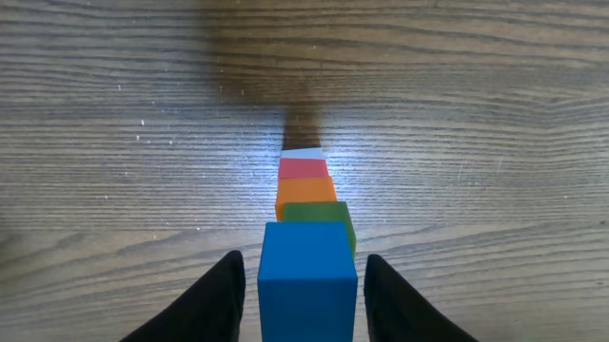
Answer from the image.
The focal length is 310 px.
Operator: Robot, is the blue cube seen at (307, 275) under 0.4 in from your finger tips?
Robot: no
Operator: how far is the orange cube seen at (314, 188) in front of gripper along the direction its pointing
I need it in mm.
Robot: 52
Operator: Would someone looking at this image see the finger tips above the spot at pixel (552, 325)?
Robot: yes
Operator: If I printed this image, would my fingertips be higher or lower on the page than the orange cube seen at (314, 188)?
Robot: lower
